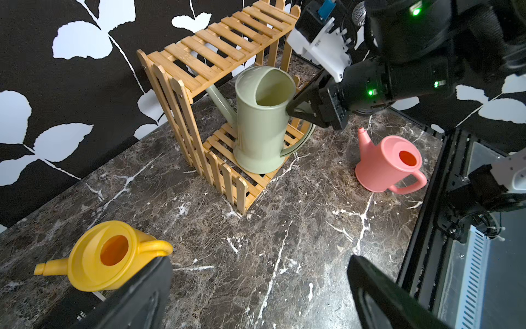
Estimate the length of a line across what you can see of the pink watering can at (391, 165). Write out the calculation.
True span ≈ 13.1 cm
Edge pixels: (389, 189), (394, 135)
Apparent span = √((394 − 389)² + (189 − 135)²) = 54 px
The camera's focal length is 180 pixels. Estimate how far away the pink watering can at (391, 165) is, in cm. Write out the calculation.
Depth = focal length × true span / apparent span = 180 × 13.1 / 54 = 43.7 cm
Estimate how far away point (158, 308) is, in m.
0.083
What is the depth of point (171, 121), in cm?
36.2
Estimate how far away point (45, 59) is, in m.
0.313
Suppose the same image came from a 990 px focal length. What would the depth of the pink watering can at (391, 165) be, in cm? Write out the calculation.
Depth = focal length × true span / apparent span = 990 × 13.1 / 54 = 240.2 cm
